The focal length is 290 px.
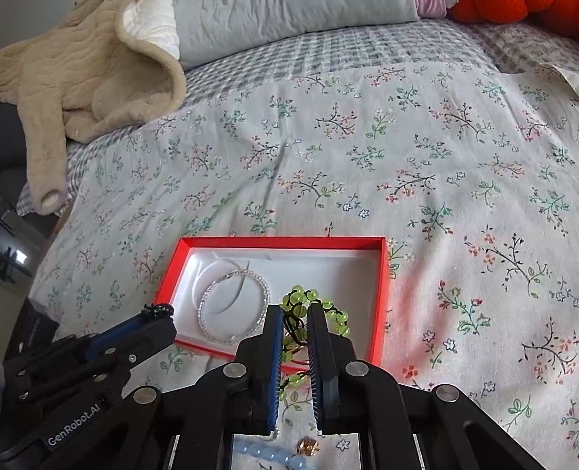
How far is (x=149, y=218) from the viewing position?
38.9 cm

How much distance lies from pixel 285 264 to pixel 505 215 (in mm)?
202

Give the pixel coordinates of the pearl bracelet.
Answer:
[233, 308]

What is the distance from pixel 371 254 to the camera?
195mm

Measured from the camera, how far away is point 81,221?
496 millimetres

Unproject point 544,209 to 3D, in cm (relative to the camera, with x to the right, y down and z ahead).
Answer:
(23.7, -2.5, 19.6)

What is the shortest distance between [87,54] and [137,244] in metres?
0.810

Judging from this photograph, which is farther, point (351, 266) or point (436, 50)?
point (436, 50)

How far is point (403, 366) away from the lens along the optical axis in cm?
18.4

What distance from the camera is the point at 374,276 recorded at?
18.7 cm

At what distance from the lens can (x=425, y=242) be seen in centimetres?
23.1

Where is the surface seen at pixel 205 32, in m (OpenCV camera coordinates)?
(-0.206, -0.488, 0.565)

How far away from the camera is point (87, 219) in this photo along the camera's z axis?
48.7 centimetres

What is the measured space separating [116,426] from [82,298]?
39.3 centimetres

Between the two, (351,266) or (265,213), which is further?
(265,213)

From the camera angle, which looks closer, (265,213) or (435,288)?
(435,288)

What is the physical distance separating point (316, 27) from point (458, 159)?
1.608 ft

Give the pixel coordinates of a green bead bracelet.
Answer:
(304, 298)

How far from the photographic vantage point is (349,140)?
0.353 meters
